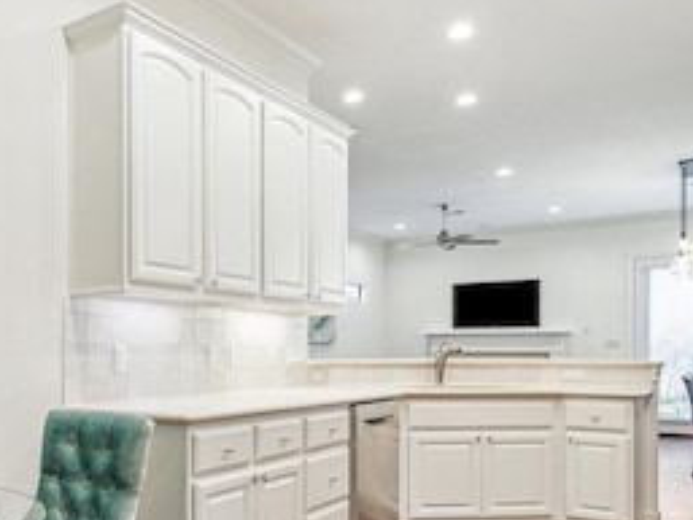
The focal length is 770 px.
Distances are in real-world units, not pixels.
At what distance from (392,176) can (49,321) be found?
19.3ft

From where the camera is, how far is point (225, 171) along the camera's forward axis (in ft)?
11.9

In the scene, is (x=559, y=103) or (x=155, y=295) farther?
(x=559, y=103)

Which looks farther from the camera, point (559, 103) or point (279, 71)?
point (559, 103)

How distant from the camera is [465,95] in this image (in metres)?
6.03

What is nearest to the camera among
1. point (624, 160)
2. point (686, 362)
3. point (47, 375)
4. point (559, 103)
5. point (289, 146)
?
point (47, 375)

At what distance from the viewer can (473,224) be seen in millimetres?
11714

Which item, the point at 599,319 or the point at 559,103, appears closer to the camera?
the point at 559,103

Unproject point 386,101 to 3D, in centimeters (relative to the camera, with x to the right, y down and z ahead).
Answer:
(23, -112, 606)

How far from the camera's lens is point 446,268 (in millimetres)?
12377

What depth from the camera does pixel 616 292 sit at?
37.6ft

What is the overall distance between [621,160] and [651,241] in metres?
3.46

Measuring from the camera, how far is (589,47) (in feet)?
17.4

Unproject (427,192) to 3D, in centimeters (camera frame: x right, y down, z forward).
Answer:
(81, -70, 932)

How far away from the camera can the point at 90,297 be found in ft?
10.1

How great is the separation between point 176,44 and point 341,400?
1.78 metres

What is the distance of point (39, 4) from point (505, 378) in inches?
149

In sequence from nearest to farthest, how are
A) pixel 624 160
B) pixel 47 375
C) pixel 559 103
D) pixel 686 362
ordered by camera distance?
1. pixel 47 375
2. pixel 559 103
3. pixel 624 160
4. pixel 686 362

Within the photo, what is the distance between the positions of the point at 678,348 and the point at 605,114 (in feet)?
17.7

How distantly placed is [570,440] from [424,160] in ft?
12.3

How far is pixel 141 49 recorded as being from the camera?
10.2ft

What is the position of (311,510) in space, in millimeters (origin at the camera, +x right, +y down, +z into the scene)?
(-159, 1144, 3453)

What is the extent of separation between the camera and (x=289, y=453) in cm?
328
